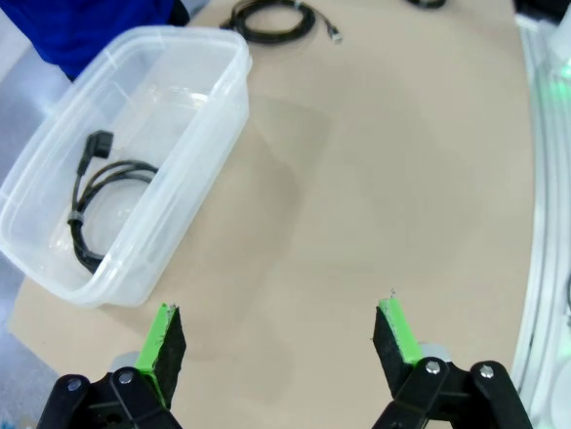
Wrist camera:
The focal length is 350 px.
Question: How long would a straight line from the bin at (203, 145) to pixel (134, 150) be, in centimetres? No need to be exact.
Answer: ~17 cm

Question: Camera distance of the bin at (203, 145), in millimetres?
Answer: It's about 330 mm away.

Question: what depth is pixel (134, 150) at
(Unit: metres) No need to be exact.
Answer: Pixel (134, 150) sits about 0.44 m away.

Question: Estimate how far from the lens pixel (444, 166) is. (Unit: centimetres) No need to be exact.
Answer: It's about 39 cm away.

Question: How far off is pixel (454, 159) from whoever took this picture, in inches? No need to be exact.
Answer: It's about 16 in away.

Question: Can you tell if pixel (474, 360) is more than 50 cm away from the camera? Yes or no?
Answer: no

